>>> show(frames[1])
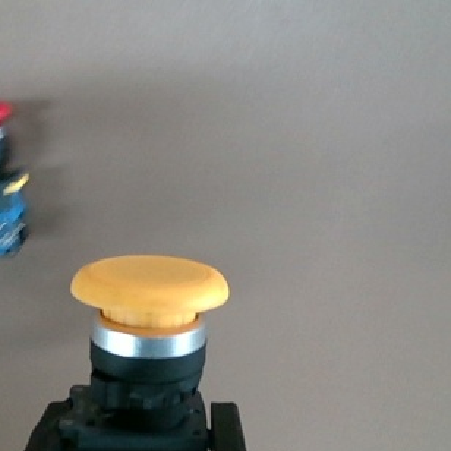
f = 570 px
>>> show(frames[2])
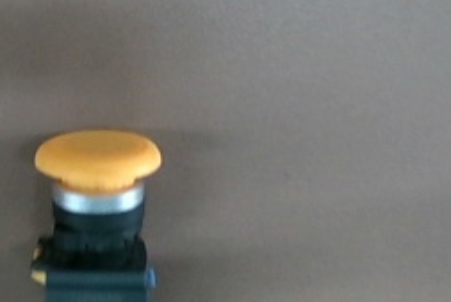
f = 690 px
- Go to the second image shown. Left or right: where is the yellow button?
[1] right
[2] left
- [2] left
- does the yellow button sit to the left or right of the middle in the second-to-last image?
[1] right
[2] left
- [2] left
